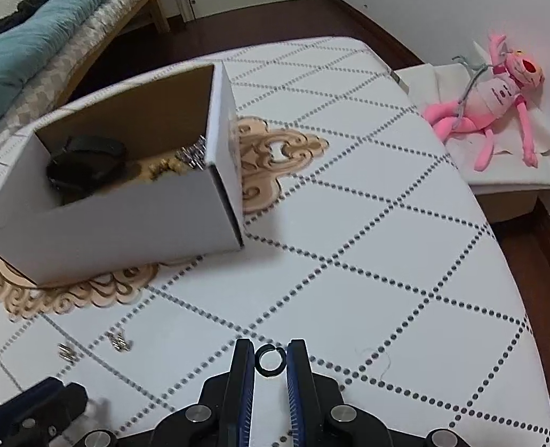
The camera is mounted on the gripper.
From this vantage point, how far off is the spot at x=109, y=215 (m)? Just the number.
0.164

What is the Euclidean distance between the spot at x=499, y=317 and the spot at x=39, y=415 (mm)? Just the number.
248

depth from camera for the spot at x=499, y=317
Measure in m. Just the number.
0.154

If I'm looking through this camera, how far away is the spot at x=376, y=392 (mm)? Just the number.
143

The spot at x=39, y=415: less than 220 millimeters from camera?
Yes.

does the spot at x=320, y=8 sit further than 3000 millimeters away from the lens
No.

